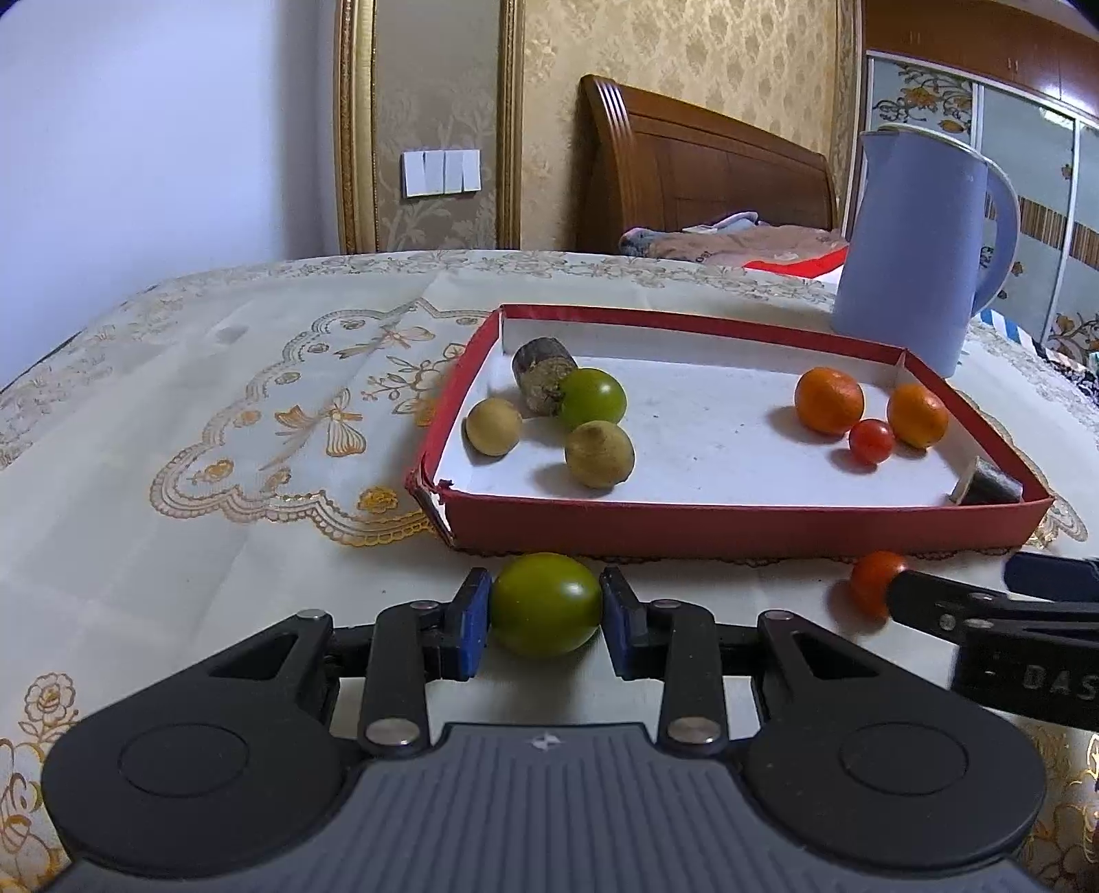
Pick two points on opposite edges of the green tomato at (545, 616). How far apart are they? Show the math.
Physical size ≈ 3.0 cm
Endpoints: (545, 553), (545, 658)
Apparent size = 658 - 553 = 105 px
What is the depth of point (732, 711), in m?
0.137
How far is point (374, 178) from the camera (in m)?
0.804
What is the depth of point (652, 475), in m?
0.241
